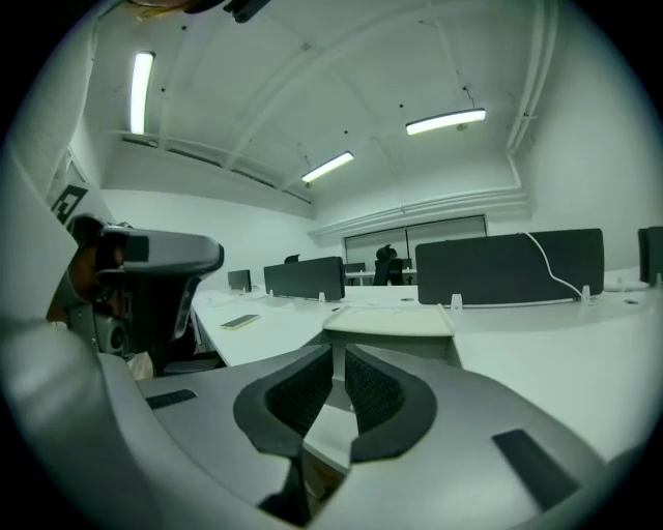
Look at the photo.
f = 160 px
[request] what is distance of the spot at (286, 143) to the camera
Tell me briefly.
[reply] I'd estimate 258 centimeters.
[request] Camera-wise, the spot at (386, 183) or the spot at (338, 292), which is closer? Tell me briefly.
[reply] Going with the spot at (338, 292).
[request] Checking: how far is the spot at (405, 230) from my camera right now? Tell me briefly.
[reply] Maybe 357 centimeters.
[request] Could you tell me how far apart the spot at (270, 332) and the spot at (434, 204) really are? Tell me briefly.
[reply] Roughly 333 centimeters in a straight line.
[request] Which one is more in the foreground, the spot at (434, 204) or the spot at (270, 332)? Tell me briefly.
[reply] The spot at (270, 332) is the nearer one.
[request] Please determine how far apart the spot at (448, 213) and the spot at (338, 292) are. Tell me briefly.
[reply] approx 327 centimeters
